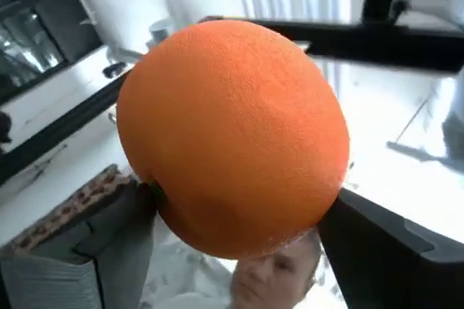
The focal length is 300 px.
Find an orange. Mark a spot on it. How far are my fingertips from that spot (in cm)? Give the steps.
Where the fingertips would meet: pixel (233, 197), depth ≈ 11.0 cm
Orange: pixel (230, 133), depth ≈ 8.4 cm
Forward = object depth - fingertip depth = 8.4 - 11.0 = -2.6 cm
Right of the fingertips ≈ -0.3 cm
Down from the fingertips ≈ -2.2 cm
Distance = √(forward² + right² + down²) = √((-2.6)² + (-0.3)² + (-2.2)²) = 3.4 cm
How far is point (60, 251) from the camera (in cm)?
6.0
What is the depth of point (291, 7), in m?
1.658
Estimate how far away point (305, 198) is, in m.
0.085
